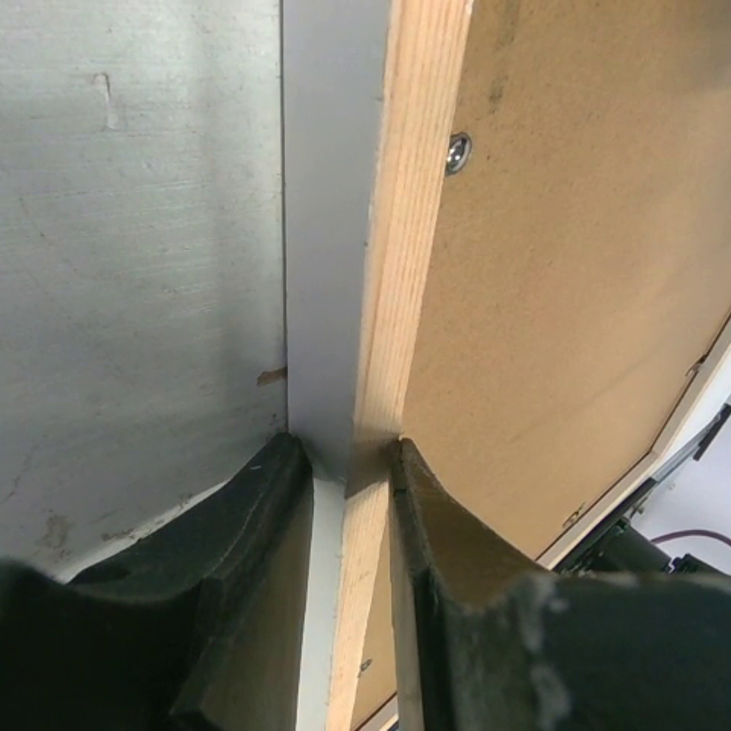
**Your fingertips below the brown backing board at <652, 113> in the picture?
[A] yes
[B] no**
[A] yes

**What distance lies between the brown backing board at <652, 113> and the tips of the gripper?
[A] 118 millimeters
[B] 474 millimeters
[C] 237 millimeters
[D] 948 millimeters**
[A] 118 millimeters

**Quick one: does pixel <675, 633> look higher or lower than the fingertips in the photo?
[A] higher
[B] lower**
[B] lower

